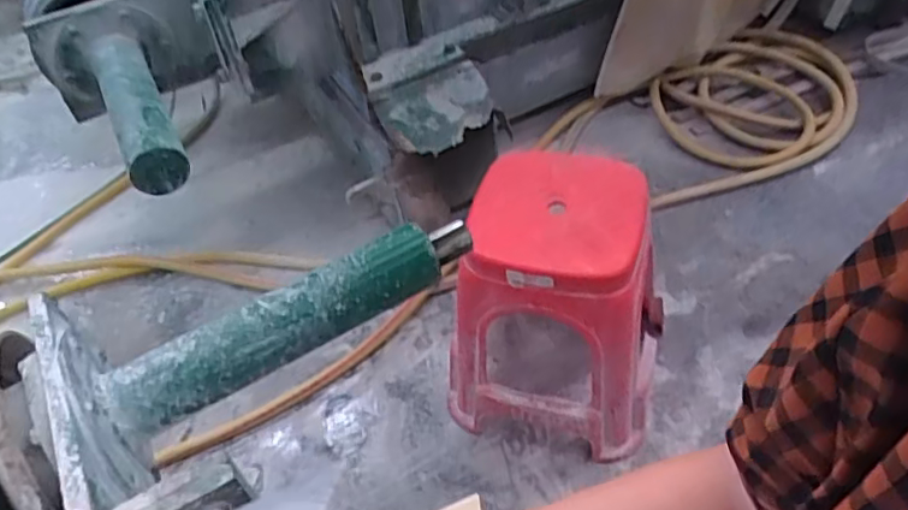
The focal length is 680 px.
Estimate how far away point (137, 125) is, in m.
1.068
